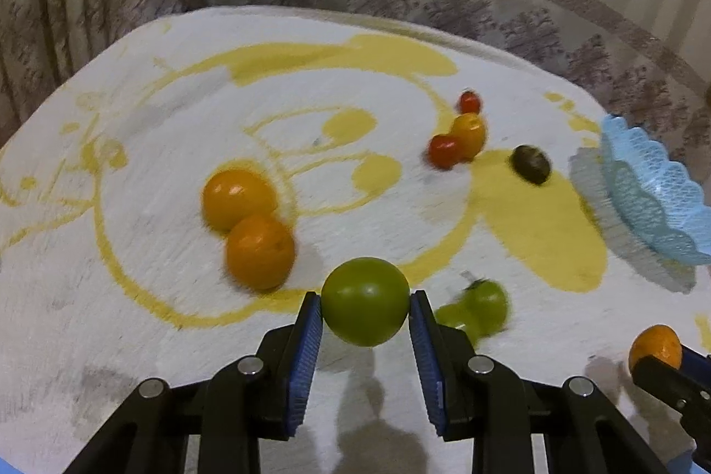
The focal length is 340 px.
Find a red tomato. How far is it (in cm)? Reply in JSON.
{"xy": [443, 153], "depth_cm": 26.0}
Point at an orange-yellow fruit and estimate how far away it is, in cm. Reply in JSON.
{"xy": [260, 245], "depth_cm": 15.8}
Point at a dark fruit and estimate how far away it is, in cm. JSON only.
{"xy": [528, 160], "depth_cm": 28.0}
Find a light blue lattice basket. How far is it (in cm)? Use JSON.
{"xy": [654, 195], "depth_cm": 19.9}
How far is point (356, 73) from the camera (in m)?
0.348
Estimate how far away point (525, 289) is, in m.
0.207
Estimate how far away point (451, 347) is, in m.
0.084
